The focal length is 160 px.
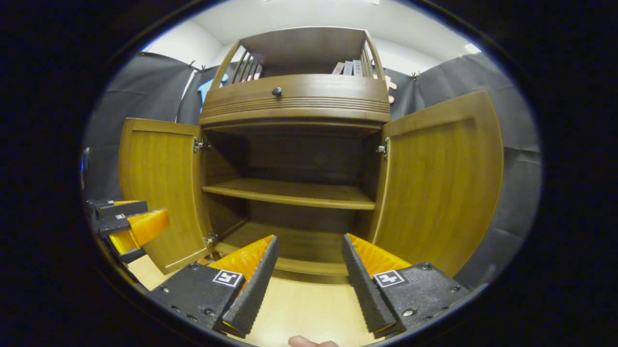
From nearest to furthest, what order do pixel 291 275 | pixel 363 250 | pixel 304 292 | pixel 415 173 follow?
1. pixel 363 250
2. pixel 415 173
3. pixel 304 292
4. pixel 291 275

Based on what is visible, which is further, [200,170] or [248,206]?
[248,206]

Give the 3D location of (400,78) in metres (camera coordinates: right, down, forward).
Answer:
(0.770, -0.949, 0.881)

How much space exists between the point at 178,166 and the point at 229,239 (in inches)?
16.15

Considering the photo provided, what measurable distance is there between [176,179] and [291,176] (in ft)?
1.52

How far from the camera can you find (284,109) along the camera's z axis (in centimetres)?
34.2

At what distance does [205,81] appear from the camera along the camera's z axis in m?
0.74

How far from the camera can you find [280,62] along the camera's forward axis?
65.5 cm

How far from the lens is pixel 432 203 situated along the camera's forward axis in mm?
169

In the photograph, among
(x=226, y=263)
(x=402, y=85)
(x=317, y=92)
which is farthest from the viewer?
(x=402, y=85)

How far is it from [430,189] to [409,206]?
0.06 meters

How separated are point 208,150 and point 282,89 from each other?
1.056 feet

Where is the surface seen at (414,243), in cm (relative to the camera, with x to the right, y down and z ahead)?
(17.3, 12.4, 19.1)

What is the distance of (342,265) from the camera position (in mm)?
489

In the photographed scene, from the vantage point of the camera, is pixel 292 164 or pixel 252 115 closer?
pixel 252 115

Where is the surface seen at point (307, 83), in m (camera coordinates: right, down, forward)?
(-0.007, -0.275, 0.334)

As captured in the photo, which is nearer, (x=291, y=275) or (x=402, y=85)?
(x=291, y=275)

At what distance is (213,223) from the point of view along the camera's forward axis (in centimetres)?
48.6

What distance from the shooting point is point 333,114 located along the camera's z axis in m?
0.33

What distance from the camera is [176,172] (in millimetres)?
311

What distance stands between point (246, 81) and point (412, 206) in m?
0.54

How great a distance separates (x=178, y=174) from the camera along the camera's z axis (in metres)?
0.32

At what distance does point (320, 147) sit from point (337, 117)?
32.2 cm
